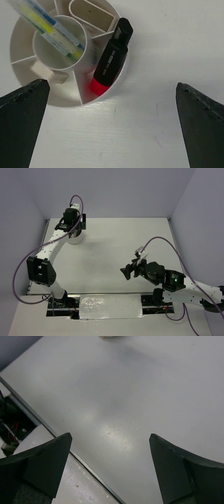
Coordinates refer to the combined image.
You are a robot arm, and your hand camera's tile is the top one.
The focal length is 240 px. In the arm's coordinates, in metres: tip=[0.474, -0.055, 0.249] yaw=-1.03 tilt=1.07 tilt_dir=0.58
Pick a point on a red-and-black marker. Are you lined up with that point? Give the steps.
Red-and-black marker: pixel (111, 58)
Where the gripper would land, going straight down: (126, 98)
Error right in the image ≈ -0.012 m
Error up in the image ≈ 0.041 m
Image right, in the arm's axes = (cos(yaw), sin(yaw)) = (cos(-1.03), sin(-1.03)) = (0.515, -0.857)
Image up, in the arm's axes = (-sin(yaw), cos(yaw)) = (0.857, 0.515)
Move = error right × image right + error up × image up = -0.012 × (0.515, -0.857) + 0.041 × (0.857, 0.515) = (0.029, 0.031) m
Target = tip + move = (0.474, -0.055) + (0.029, 0.031) = (0.503, -0.024) m
Distance to move = √(0.029² + 0.031²) = 0.042 m
Lined up (within 0.02 m)? 0.042 ≥ 0.02, so no
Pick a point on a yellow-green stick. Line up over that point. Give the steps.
Yellow-green stick: pixel (48, 28)
Where the gripper would land, going straight down: (126, 98)
Error right in the image ≈ -0.080 m
Error up in the image ≈ 0.070 m
Image right, in the arm's axes = (cos(yaw), sin(yaw)) = (cos(-1.03), sin(-1.03)) = (0.515, -0.857)
Image up, in the arm's axes = (-sin(yaw), cos(yaw)) = (0.857, 0.515)
Move = error right × image right + error up × image up = -0.080 × (0.515, -0.857) + 0.070 × (0.857, 0.515) = (0.019, 0.105) m
Target = tip + move = (0.474, -0.055) + (0.019, 0.105) = (0.493, 0.050) m
Distance to move = √(0.019² + 0.105²) = 0.107 m
Lined up already (within 0.02 m)? 0.107 ≥ 0.02, so no
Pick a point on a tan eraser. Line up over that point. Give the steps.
Tan eraser: pixel (91, 12)
Where the gripper would land, going straight down: (126, 98)
Error right in the image ≈ -0.042 m
Error up in the image ≈ 0.107 m
Image right, in the arm's axes = (cos(yaw), sin(yaw)) = (cos(-1.03), sin(-1.03)) = (0.515, -0.857)
Image up, in the arm's axes = (-sin(yaw), cos(yaw)) = (0.857, 0.515)
Move = error right × image right + error up × image up = -0.042 × (0.515, -0.857) + 0.107 × (0.857, 0.515) = (0.070, 0.091) m
Target = tip + move = (0.474, -0.055) + (0.070, 0.091) = (0.544, 0.036) m
Distance to move = √(0.070² + 0.091²) = 0.115 m
Lined up already (within 0.02 m)? 0.115 ≥ 0.02, so no
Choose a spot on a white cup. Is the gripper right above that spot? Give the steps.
White cup: pixel (20, 49)
Where the gripper would land, going straight down: (126, 98)
Error right in the image ≈ -0.129 m
Error up in the image ≈ 0.057 m
Image right, in the arm's axes = (cos(yaw), sin(yaw)) = (cos(-1.03), sin(-1.03)) = (0.515, -0.857)
Image up, in the arm's axes = (-sin(yaw), cos(yaw)) = (0.857, 0.515)
Move = error right × image right + error up × image up = -0.129 × (0.515, -0.857) + 0.057 × (0.857, 0.515) = (-0.018, 0.140) m
Target = tip + move = (0.474, -0.055) + (-0.018, 0.140) = (0.456, 0.085) m
Distance to move = √((-0.018)² + 0.140²) = 0.141 m
Lined up (within 0.02 m)? 0.141 ≥ 0.02, so no
